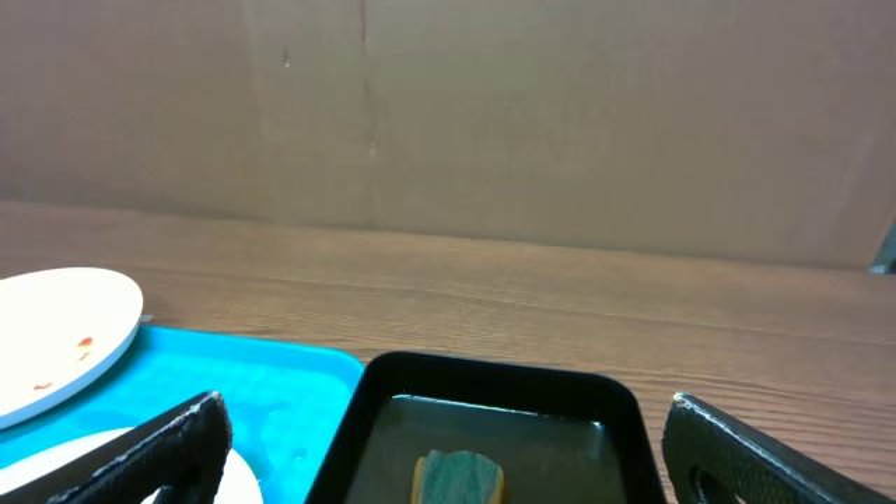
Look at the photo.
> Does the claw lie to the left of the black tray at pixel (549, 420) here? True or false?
True
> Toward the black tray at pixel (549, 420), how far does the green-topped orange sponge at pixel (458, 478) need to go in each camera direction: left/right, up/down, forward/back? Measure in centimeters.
6.9 to the right, then 0.3 up, then 7.7 forward
